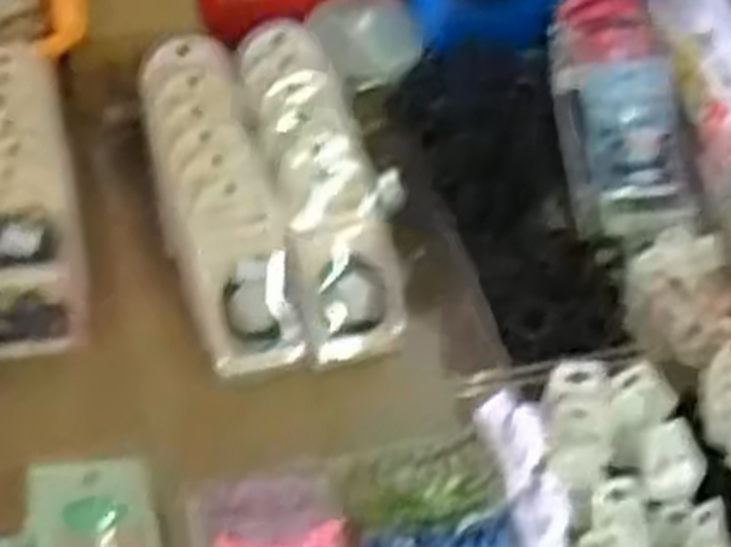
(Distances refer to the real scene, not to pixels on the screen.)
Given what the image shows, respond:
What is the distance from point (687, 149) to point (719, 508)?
13.94 inches

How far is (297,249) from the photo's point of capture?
93.2cm

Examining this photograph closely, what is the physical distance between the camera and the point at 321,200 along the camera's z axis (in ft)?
3.07

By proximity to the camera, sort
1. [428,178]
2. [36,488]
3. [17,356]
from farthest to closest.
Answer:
[428,178] → [17,356] → [36,488]

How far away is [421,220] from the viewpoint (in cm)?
98.5

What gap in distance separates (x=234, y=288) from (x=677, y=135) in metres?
0.40

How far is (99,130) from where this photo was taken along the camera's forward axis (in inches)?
39.70

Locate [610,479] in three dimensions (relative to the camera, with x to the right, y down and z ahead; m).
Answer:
(0.162, 0.137, 0.847)

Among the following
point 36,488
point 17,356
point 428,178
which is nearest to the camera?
point 36,488

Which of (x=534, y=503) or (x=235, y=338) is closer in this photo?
(x=534, y=503)

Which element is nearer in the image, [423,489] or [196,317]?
[423,489]

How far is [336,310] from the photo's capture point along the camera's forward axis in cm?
94.1

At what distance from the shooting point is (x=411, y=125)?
0.99 meters

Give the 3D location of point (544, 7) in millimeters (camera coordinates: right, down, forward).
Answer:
(151, -225, 1060)

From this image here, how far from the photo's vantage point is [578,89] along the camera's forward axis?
104.5 centimetres

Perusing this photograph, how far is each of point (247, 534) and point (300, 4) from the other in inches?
18.93

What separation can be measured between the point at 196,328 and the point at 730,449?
0.38 m

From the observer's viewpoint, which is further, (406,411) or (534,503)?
(406,411)

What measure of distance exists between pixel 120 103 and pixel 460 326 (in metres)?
0.34

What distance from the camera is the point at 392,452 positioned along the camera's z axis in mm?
856

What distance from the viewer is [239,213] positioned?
0.92 metres

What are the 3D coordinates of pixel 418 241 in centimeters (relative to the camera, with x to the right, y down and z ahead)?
(4.1, -2.6, 98.4)

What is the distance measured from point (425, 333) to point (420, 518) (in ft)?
0.60
